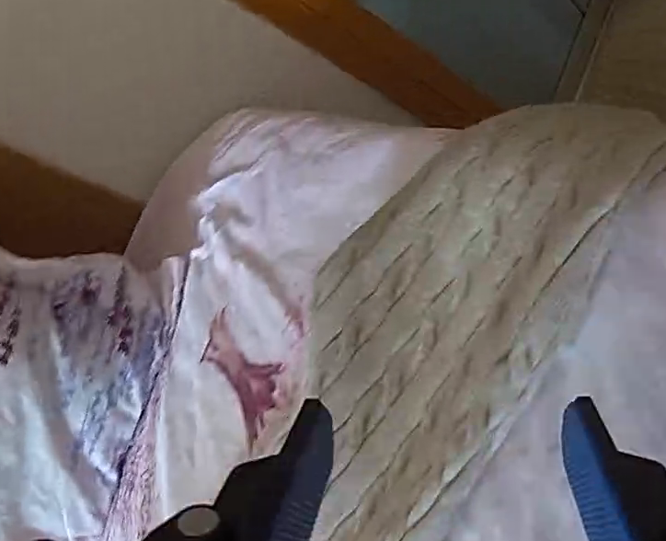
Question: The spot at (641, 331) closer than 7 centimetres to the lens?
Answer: no

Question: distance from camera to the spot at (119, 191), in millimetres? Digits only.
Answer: 484

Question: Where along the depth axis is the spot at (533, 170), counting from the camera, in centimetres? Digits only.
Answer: 17.2

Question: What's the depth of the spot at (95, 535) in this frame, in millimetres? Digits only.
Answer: 393

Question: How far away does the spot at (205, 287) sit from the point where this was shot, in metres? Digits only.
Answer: 0.375

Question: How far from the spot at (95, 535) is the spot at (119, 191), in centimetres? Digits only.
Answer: 29.1

